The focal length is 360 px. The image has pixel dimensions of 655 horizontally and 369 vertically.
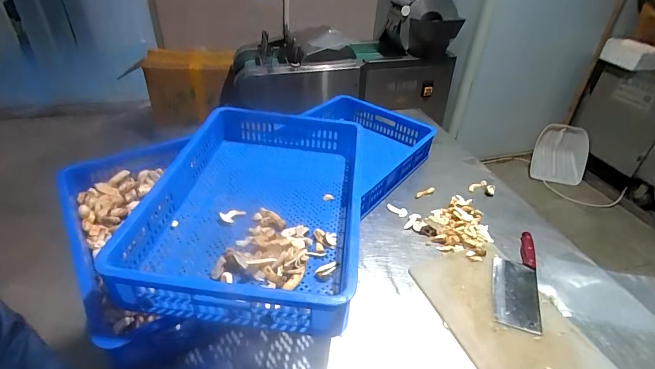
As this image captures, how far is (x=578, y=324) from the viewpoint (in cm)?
76.6

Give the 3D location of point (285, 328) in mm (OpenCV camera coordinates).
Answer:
(-70, 238, 596)

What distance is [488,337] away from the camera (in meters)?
0.723

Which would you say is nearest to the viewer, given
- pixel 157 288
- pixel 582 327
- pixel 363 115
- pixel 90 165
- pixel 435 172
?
pixel 157 288

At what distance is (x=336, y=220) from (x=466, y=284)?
32.8 centimetres

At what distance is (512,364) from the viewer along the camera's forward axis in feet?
2.248

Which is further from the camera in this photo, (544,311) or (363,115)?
(363,115)

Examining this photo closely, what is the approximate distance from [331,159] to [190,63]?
2029 millimetres

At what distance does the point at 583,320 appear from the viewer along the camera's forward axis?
78.9 centimetres

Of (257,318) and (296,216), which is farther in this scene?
(296,216)

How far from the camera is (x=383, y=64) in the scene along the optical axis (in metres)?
2.200

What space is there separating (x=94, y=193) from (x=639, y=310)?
1.338 metres

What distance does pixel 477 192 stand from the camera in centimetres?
115.0

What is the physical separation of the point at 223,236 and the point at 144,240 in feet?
0.479

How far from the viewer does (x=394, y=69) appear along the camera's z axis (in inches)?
86.67

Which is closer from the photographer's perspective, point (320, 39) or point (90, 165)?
point (90, 165)

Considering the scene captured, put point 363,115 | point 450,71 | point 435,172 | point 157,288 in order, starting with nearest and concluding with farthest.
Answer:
point 157,288, point 435,172, point 363,115, point 450,71

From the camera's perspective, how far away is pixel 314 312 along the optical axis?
568 millimetres

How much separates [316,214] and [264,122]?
14.05 inches

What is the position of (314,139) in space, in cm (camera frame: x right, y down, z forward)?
(-3.8, -13.1, 105.4)

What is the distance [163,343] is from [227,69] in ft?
7.176

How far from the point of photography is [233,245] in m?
0.738

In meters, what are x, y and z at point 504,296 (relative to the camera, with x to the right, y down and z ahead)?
(0.393, 0.248, 0.801)
